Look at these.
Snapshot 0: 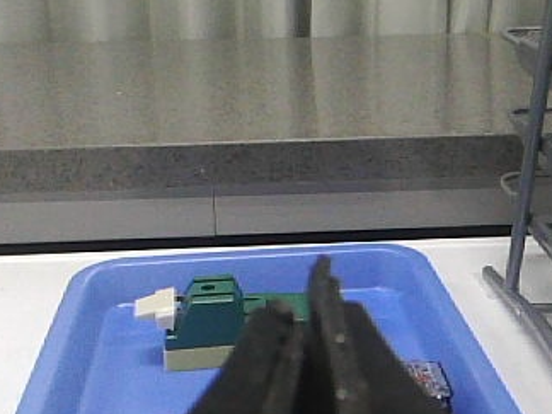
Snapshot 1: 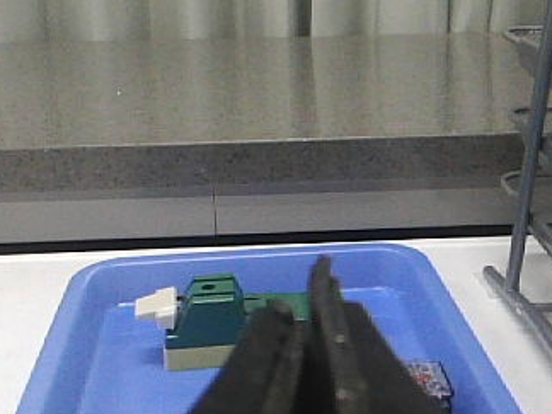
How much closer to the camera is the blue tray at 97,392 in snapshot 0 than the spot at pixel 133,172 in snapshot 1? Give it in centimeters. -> 19.8 centimeters
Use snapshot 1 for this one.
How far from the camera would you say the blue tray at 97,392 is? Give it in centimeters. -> around 52.3 centimeters
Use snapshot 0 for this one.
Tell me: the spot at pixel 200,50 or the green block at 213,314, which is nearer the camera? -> the green block at 213,314
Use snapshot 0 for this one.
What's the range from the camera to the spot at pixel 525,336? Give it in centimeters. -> around 57.6 centimeters
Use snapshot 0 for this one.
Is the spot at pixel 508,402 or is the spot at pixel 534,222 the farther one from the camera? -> the spot at pixel 534,222
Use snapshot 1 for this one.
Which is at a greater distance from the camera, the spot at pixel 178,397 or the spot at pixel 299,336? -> the spot at pixel 178,397
